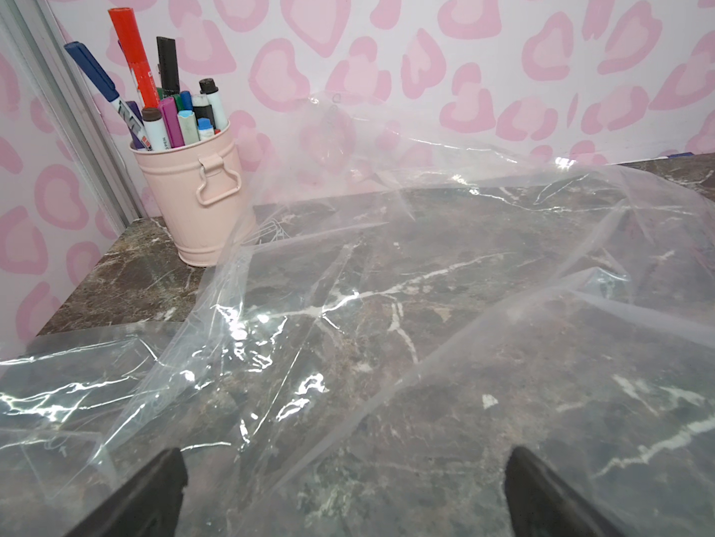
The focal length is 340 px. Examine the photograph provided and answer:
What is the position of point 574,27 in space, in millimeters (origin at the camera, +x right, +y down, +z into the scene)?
(235, -245, 383)

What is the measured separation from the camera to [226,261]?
337mm

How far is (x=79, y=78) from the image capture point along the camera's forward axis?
37.4 cm

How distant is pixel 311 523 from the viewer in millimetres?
168

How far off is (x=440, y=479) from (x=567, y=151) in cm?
43.8

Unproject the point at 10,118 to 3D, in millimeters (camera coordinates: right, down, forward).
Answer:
(-358, -145, 331)

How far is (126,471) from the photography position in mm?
190

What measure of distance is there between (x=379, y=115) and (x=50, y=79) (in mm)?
372

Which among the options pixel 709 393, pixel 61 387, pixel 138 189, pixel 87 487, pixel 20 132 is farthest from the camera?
pixel 138 189

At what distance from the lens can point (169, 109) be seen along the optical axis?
10.73 inches

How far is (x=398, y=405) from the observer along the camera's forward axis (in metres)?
0.213

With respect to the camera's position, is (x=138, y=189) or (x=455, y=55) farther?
(x=138, y=189)

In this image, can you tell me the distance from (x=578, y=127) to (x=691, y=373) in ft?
1.072

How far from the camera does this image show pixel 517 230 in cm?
34.7

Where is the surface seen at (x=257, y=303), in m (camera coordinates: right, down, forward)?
(-0.088, 0.029, 0.290)

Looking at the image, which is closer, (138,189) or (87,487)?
(87,487)

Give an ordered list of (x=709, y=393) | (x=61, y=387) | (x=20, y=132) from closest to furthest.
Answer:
(x=709, y=393)
(x=61, y=387)
(x=20, y=132)

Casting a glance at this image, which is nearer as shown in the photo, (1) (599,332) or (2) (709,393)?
(2) (709,393)

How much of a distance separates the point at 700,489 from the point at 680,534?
1.06 inches

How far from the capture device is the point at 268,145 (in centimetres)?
43.0

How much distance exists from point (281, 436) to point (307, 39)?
37.3cm

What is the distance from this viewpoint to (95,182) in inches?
16.33
